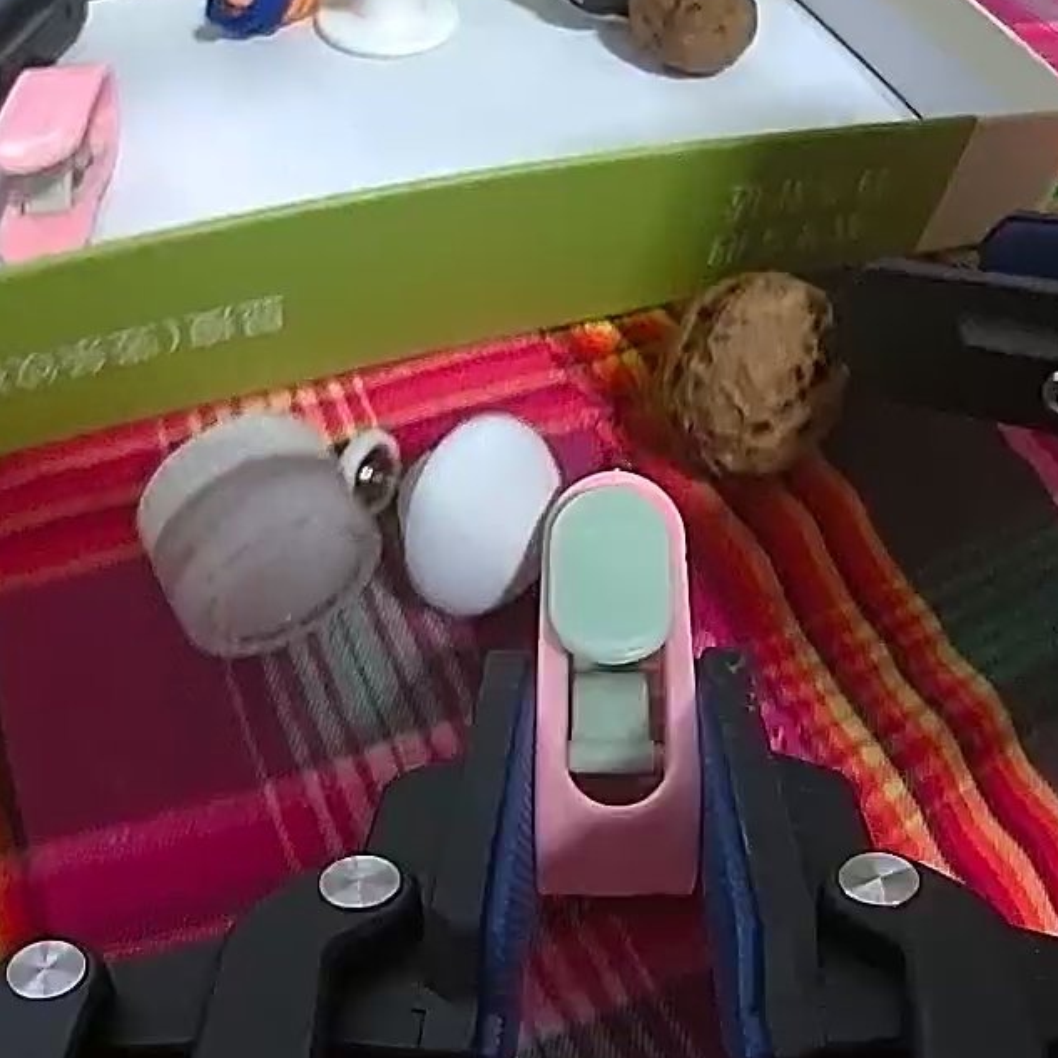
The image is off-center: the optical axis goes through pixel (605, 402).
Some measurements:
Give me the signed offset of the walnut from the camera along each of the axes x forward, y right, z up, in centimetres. (13.9, 1.9, 0.7)
